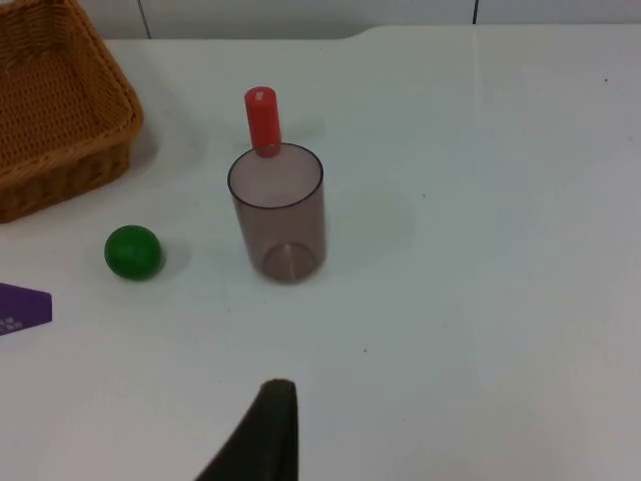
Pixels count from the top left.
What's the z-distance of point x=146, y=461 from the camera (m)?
0.407 m

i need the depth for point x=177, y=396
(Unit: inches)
17.2 in

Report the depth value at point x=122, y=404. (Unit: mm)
435 mm

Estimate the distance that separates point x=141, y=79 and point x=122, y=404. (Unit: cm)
41.1 cm

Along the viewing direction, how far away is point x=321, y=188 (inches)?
16.9 in

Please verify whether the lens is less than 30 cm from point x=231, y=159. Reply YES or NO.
NO

